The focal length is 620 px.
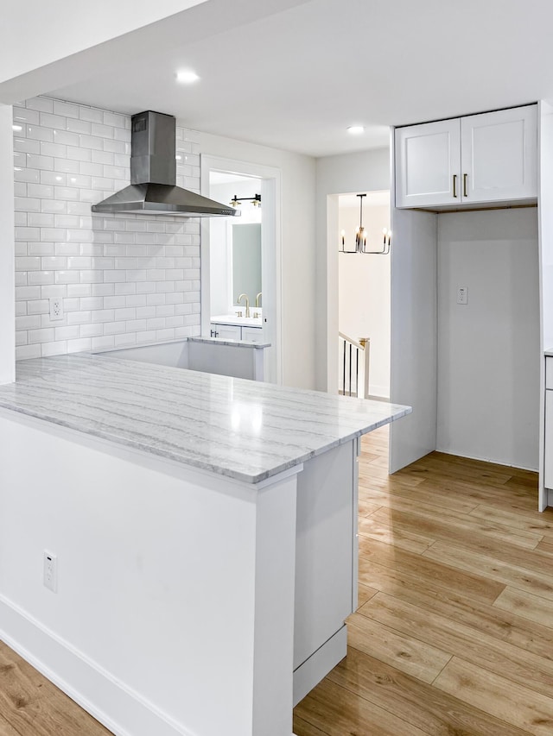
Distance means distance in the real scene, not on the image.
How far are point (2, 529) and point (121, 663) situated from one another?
0.81m

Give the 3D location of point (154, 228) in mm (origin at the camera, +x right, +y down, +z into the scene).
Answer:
(-791, -906, 3990)

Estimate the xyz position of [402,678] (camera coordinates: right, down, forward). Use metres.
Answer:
(0.43, 1.05, 2.08)

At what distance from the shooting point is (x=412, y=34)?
2.51 meters

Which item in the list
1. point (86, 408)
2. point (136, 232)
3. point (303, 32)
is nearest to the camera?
point (86, 408)

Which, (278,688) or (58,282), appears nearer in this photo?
(278,688)

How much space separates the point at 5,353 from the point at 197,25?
1.54 meters

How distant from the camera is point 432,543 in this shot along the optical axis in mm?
3139

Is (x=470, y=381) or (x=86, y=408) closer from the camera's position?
(x=86, y=408)

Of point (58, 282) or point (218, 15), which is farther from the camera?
point (58, 282)

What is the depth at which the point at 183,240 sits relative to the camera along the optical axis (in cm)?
420

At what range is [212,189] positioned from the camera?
726 centimetres

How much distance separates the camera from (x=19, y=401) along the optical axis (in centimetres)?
220

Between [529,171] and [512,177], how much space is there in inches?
4.0

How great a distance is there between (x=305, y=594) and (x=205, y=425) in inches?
24.1

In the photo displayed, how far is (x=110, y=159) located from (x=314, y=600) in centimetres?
287

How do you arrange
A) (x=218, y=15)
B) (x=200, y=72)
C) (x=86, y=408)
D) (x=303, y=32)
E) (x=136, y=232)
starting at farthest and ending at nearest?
(x=136, y=232)
(x=200, y=72)
(x=303, y=32)
(x=86, y=408)
(x=218, y=15)

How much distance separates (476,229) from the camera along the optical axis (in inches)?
174

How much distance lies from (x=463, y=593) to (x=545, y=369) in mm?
1498

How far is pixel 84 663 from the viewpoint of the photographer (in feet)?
6.48

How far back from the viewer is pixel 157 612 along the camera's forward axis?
68.2 inches

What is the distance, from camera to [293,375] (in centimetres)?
523

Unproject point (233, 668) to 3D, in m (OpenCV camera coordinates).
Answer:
(-0.11, 0.75, 1.53)
